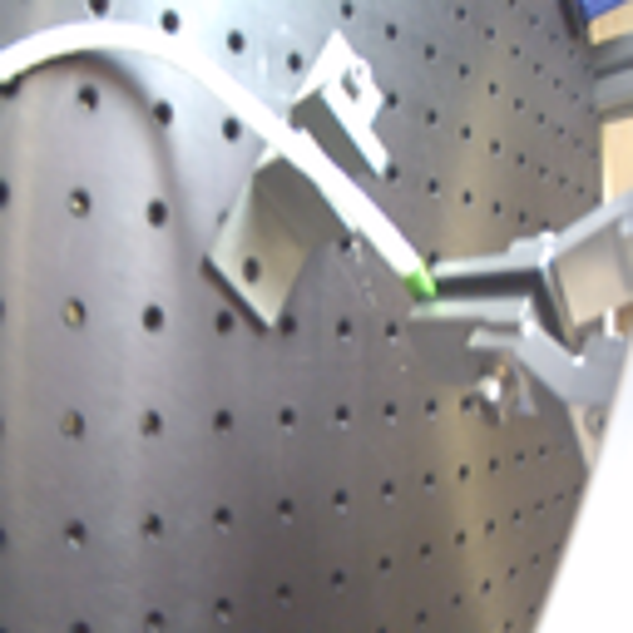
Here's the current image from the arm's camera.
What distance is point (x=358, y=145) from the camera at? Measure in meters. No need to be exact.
0.16 meters
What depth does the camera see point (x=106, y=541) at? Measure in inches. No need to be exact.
6 inches
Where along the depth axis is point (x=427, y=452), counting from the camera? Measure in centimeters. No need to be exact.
22 centimeters
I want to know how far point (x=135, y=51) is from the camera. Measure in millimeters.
138 millimeters
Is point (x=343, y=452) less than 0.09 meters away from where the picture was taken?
no
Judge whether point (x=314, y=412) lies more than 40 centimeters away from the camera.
no
